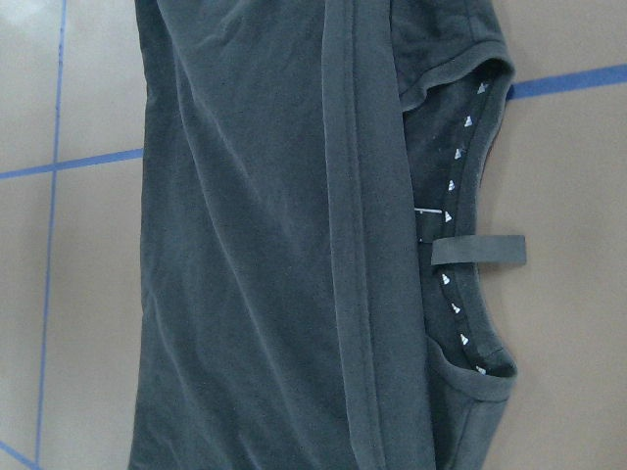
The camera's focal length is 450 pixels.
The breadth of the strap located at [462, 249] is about 0.6 inches.
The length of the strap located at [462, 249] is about 2.0 inches.
